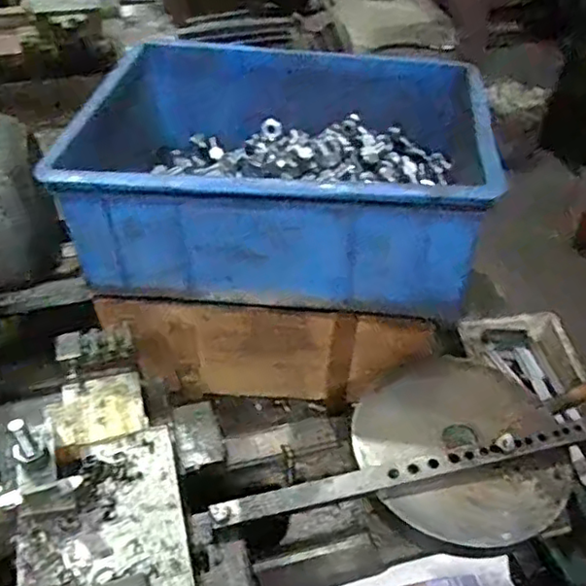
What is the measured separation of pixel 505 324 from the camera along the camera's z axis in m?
0.800

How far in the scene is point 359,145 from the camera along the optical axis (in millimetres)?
714

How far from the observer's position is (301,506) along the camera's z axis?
19.60 inches

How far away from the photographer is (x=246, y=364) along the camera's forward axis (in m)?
0.709

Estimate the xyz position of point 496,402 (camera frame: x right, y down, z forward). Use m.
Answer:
(0.191, 0.104, 0.588)

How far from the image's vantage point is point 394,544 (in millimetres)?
514

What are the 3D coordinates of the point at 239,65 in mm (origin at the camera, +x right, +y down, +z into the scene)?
(-64, -273, 759)

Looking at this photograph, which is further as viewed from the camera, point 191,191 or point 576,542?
point 576,542

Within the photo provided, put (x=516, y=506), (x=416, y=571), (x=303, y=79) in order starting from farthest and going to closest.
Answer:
(x=303, y=79) → (x=416, y=571) → (x=516, y=506)

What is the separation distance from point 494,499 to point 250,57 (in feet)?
1.810

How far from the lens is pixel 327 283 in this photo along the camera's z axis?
0.598m

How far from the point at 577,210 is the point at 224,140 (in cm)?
185.2

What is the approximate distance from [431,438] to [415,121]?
14.64 inches

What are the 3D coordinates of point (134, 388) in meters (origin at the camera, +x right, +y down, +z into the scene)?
(-0.144, 0.087, 0.569)

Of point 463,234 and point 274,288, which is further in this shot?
point 274,288

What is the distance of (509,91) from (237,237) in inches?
83.91

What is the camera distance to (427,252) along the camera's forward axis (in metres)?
0.559

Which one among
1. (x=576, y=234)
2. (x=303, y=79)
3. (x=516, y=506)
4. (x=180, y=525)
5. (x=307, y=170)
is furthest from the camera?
(x=576, y=234)

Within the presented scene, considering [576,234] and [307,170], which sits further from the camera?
[576,234]

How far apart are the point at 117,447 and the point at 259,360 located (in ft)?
0.810

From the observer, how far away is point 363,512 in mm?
538

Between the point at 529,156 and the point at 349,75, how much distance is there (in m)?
1.958

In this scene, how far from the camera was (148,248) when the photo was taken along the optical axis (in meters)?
0.597
